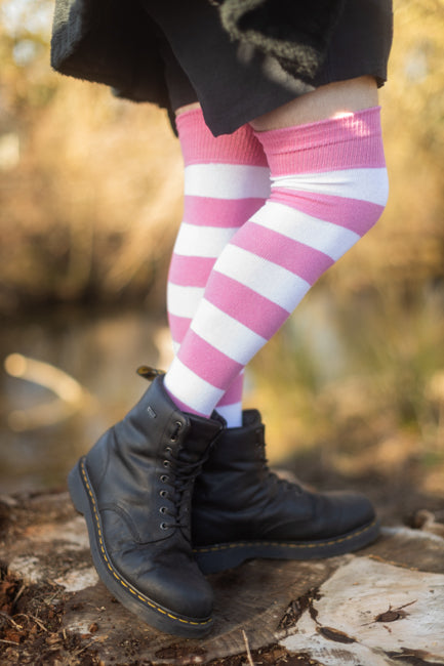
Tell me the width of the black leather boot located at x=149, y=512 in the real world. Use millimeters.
~118 millimeters
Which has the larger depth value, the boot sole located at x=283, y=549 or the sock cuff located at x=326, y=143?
the boot sole
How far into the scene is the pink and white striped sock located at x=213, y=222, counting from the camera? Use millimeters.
~997 millimeters
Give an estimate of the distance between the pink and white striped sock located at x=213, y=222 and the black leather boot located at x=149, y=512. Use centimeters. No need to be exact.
~36 centimeters
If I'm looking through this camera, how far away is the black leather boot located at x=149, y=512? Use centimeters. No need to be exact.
~91 centimeters
